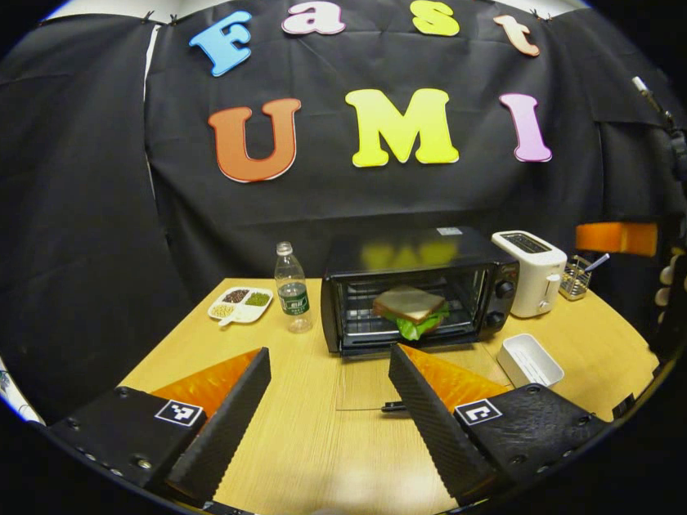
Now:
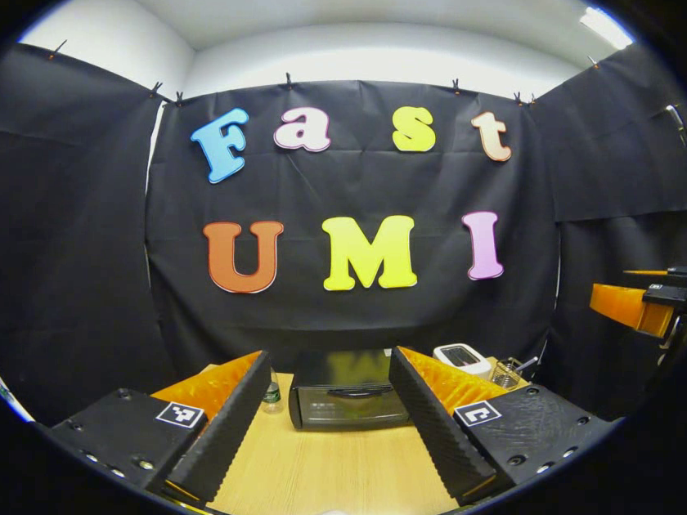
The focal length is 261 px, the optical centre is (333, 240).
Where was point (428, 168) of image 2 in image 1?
[456, 50]
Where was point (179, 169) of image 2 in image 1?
[179, 73]
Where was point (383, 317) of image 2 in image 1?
[423, 199]
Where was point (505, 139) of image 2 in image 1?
[530, 39]
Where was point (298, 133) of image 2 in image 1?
[309, 21]
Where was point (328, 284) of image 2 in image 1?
[357, 159]
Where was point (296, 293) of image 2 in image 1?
[321, 173]
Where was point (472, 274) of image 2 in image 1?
[519, 154]
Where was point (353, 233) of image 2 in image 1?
[382, 104]
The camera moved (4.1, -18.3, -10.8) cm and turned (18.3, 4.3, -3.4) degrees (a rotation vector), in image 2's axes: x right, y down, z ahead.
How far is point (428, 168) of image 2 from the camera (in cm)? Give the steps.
Match in image 1: (456, 50)
Lens distortion: too large to triangulate
Depth by eye ≈ 93.5 cm
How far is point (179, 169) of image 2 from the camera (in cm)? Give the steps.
Match in image 1: (179, 73)
Lens distortion: too large to triangulate
Depth by eye ≈ 89.7 cm
